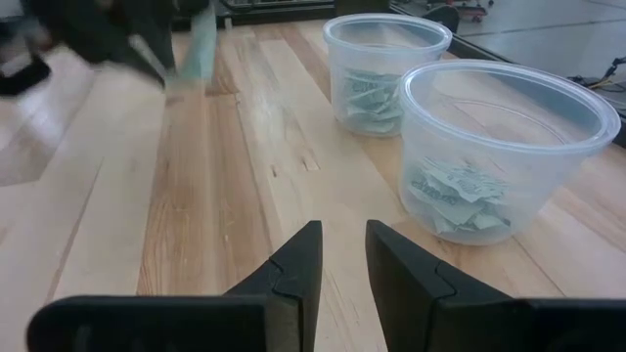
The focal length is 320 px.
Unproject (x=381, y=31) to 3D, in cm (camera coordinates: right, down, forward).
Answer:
(6.6, -14.2, 31.0)

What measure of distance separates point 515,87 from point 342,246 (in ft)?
0.506

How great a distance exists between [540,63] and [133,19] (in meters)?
3.339

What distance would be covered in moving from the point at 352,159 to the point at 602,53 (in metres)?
3.728

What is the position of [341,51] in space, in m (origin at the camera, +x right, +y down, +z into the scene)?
(0.022, -0.100, 0.253)

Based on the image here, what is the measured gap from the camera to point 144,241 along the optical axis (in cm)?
20.8

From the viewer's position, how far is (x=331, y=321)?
0.553 feet

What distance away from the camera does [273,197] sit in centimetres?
24.2

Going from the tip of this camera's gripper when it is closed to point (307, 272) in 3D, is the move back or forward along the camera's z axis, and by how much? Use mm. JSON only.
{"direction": "back", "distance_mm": 39}

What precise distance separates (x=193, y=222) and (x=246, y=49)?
0.359m

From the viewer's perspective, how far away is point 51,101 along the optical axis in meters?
0.361

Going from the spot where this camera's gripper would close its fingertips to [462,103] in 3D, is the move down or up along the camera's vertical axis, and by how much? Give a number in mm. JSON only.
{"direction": "up", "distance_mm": 70}

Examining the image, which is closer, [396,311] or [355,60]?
[396,311]

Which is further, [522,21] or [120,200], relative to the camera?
[522,21]

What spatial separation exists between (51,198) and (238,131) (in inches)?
6.15

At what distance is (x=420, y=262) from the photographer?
0.075 m

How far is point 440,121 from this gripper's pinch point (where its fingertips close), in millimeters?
82

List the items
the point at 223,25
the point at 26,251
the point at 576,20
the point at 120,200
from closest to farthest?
the point at 26,251 → the point at 120,200 → the point at 223,25 → the point at 576,20

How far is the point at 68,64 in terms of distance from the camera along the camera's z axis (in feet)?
1.470

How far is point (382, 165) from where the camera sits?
0.271 metres

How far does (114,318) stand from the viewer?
37mm

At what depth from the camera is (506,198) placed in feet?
0.551

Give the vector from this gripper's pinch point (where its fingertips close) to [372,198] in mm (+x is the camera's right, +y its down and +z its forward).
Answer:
(33, -3, 132)

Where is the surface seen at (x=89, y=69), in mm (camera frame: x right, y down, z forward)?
(-305, -147, 432)

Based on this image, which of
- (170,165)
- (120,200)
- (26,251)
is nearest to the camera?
(26,251)

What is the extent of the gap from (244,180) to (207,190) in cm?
2.8

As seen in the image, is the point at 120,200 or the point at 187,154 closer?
the point at 120,200
